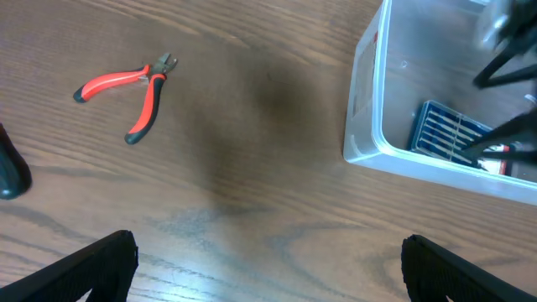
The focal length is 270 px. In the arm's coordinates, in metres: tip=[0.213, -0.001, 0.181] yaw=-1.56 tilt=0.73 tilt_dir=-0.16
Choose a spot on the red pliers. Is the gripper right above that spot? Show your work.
Red pliers: pixel (155, 71)
Spot straight below the gripper: (240, 231)
Error right in the image ≈ -0.101 m
Error up in the image ≈ 0.170 m
Image right, in the arm's axes = (cos(yaw), sin(yaw)) = (cos(-1.56), sin(-1.56)) = (0.011, -1.000)
Image up, in the arm's axes = (-sin(yaw), cos(yaw)) = (1.000, 0.011)
Move = error right × image right + error up × image up = -0.101 × (0.011, -1.000) + 0.170 × (1.000, 0.011) = (0.169, 0.103) m
Target = tip + move = (0.213, -0.001) + (0.169, 0.103) = (0.382, 0.102) m
Length of the move = √(0.169² + 0.103²) = 0.198 m
Lined up (within 0.02 m)? 0.198 ≥ 0.02, so no
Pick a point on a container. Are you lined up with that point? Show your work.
Container: pixel (420, 59)
Spot straight below the gripper: (240, 231)
Error right in the image ≈ 0.230 m
Error up in the image ≈ 0.220 m
Image right, in the arm's axes = (cos(yaw), sin(yaw)) = (cos(-1.56), sin(-1.56)) = (0.011, -1.000)
Image up, in the arm's axes = (-sin(yaw), cos(yaw)) = (1.000, 0.011)
Move = error right × image right + error up × image up = 0.230 × (0.011, -1.000) + 0.220 × (1.000, 0.011) = (0.223, -0.228) m
Target = tip + move = (0.213, -0.001) + (0.223, -0.228) = (0.436, -0.229) m
Length of the move = √(0.223² + (-0.228)²) = 0.319 m
Lined up (within 0.02 m)? 0.319 ≥ 0.02, so no
